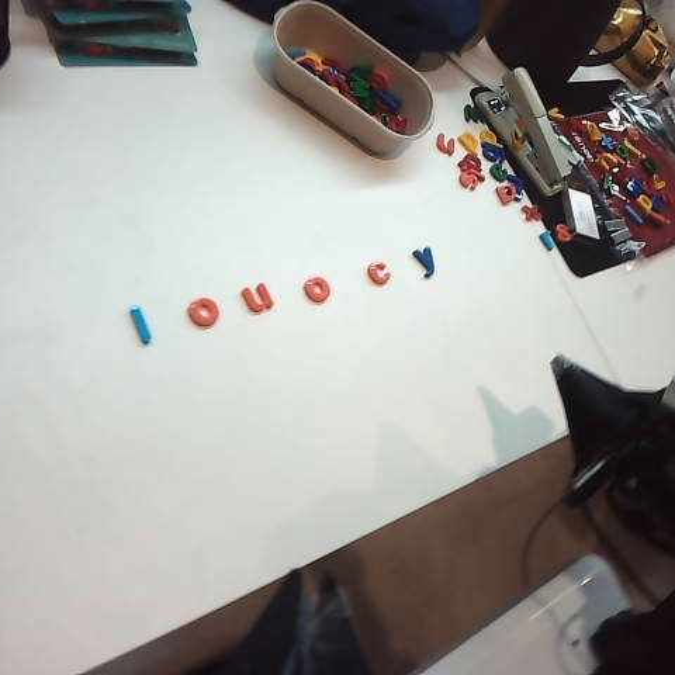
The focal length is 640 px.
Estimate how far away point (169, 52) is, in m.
0.631
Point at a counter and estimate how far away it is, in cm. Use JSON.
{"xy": [123, 480], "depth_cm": 45.1}
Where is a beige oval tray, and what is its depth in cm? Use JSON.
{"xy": [333, 106], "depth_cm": 66.5}
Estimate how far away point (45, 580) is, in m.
0.406
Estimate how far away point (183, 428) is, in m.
0.485
